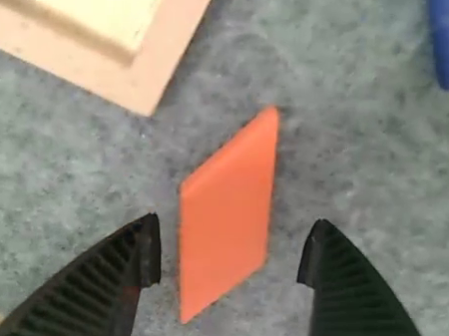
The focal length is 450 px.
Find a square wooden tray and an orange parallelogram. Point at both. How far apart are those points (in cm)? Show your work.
Square wooden tray: pixel (99, 3), depth ≈ 10.9 cm
Orange parallelogram: pixel (224, 195), depth ≈ 12.3 cm
Difference in the image plane ≈ 5.7 cm
Depth difference = 12.3 - 10.9 = 1.4 cm
Straight-line distance = √(difference in the image plane² + depth difference²) = √(5.7² + 1.4²) = 5.9 cm
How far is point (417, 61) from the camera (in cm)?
11.5
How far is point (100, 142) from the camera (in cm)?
12.6
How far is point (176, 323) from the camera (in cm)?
15.4
